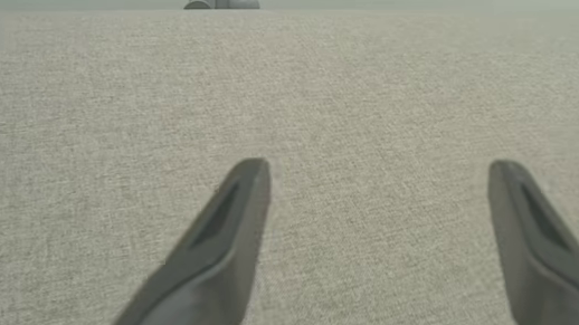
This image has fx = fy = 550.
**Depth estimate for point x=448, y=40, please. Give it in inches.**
15.4 inches

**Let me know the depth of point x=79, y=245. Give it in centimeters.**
20.6 centimeters

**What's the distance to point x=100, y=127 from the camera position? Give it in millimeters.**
261 millimeters

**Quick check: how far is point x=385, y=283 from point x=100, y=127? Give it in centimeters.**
14.7 centimeters

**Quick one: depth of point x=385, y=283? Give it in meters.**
0.204 meters

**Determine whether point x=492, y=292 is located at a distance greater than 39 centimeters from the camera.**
no

